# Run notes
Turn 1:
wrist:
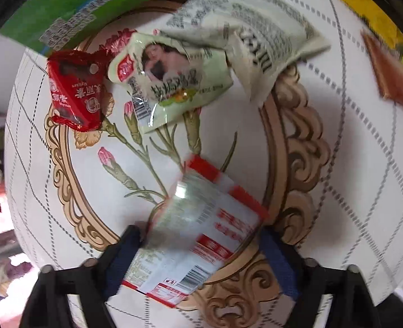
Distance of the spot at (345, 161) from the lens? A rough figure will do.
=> approx. 11 centimeters
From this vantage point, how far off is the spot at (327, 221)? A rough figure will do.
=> approx. 11 centimeters
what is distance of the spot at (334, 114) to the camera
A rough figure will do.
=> approx. 10 centimeters
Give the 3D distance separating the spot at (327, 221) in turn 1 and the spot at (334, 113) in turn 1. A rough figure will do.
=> approx. 9 centimeters
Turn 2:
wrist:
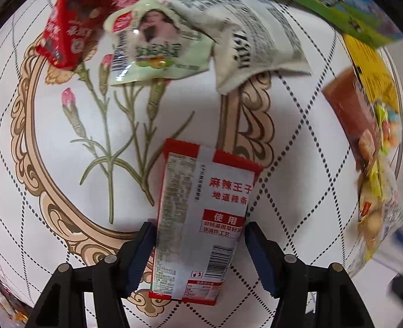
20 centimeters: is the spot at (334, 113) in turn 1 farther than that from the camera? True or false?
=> false
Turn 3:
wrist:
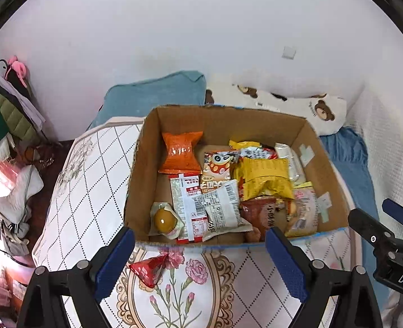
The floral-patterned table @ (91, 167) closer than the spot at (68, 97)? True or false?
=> true
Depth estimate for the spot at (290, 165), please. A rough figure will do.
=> approx. 30 centimeters
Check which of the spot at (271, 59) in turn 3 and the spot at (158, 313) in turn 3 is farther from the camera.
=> the spot at (271, 59) in turn 3
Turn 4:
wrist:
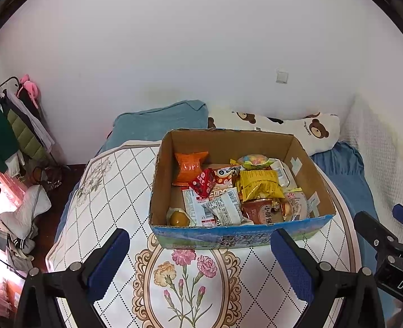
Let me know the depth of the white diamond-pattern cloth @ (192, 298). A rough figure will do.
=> approx. 23 centimeters
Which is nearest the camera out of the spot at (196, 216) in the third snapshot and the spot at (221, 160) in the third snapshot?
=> the spot at (196, 216) in the third snapshot
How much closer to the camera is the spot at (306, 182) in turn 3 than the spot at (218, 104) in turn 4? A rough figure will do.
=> 80 centimeters
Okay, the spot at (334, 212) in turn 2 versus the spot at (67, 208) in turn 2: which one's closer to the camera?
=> the spot at (67, 208) in turn 2
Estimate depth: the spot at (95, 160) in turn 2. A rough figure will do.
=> approx. 13 centimeters
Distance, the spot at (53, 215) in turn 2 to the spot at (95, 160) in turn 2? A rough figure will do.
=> approx. 8 centimeters
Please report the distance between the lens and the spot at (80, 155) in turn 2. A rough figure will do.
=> approx. 13 centimeters
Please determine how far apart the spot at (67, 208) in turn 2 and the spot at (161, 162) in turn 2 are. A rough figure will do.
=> approx. 11 centimeters
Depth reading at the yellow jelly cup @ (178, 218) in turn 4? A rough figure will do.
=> approx. 30 centimeters
